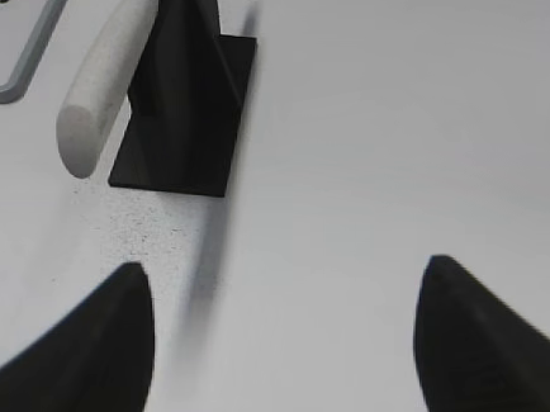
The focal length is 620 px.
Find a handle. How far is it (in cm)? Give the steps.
Position in the image: (88, 112)
Edges: (85, 58), (131, 77)
Span in the image = √((131 − 85)² + (77 − 58)²) = 50 px
Real span ≈ 2.2 cm
Distance = focal length × real span / span in the image = 620 × 2.2 / 50 = 27.3 cm
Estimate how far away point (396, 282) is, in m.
0.375
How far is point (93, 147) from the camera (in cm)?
26.3
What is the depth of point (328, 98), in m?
0.463
